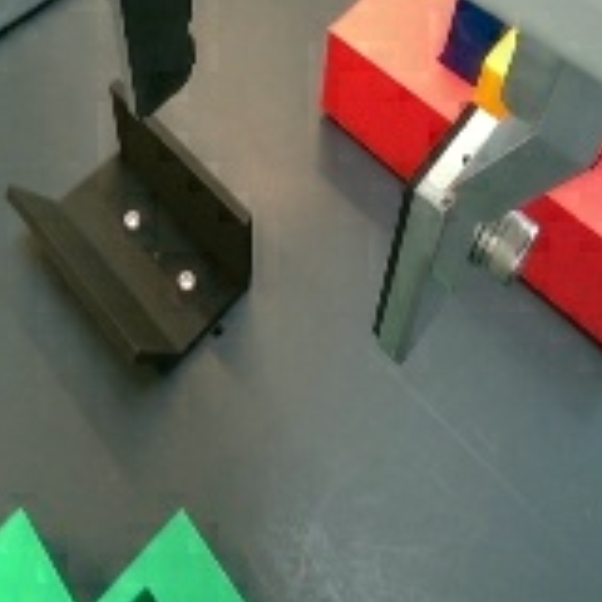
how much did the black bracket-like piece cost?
i can't tell its price from a photo.
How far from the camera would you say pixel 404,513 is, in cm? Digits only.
30.6
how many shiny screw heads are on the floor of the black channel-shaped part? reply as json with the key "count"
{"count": 2}
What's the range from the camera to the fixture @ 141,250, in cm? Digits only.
35.3
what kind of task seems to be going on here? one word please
assembly
